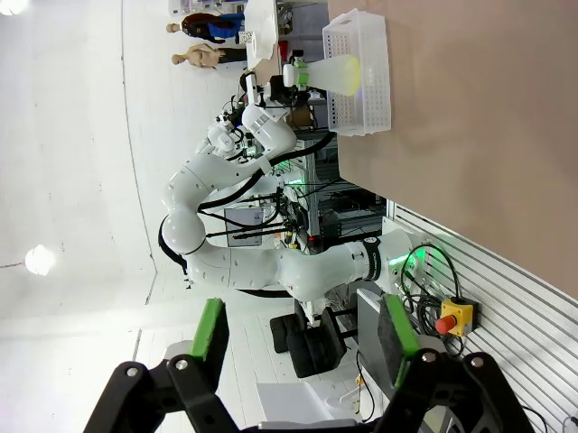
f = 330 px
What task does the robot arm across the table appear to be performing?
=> Handling a container at a basket
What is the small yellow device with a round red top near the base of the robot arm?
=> It appears to be an emergency stop button.
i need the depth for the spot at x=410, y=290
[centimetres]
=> roughly 90.7cm
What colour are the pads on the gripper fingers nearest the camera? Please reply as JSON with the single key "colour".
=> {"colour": "green"}
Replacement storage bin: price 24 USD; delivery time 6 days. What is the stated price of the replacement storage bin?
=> 24 USD
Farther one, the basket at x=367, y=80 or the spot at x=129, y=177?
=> the spot at x=129, y=177
